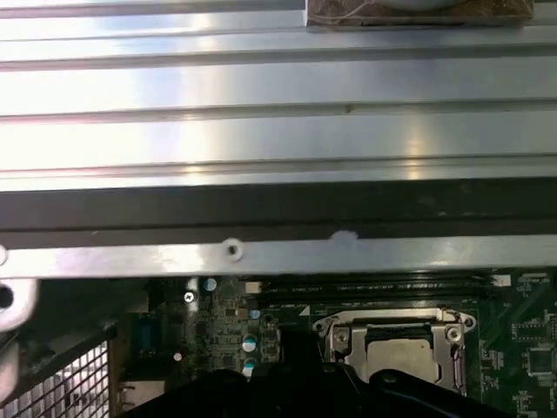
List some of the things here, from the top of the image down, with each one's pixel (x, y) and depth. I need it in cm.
green computer motherboard: [237, 323]; 21.7 cm
metal mesh grille: [80, 389]; 15.6 cm

